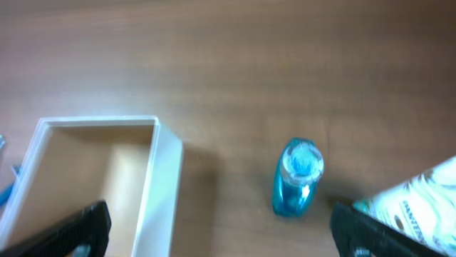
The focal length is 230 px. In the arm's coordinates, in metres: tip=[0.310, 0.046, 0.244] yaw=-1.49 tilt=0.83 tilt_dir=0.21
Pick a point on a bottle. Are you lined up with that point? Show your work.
Bottle: pixel (300, 165)
Where the gripper would land, going straight down: (250, 220)
Gap right in the picture ~ 0.047 m
Gap up in the picture ~ 0.039 m
Picture right, in the arm's axes = (cos(yaw), sin(yaw)) = (cos(-1.49), sin(-1.49)) = (0.081, -0.997)
Picture up, in the arm's axes = (-sin(yaw), cos(yaw)) = (0.997, 0.081)
Move = gap right * picture right + gap up * picture up = 0.047 * (0.081, -0.997) + 0.039 * (0.997, 0.081) = (0.043, -0.044) m
Target = tip + move = (0.310, 0.046) + (0.043, -0.044) = (0.353, 0.002) m
Distance to move = sqrt(0.043**2 + (-0.044)**2) = 0.062 m
Lined up (within 0.02 m)? 0.062 >= 0.02, so no
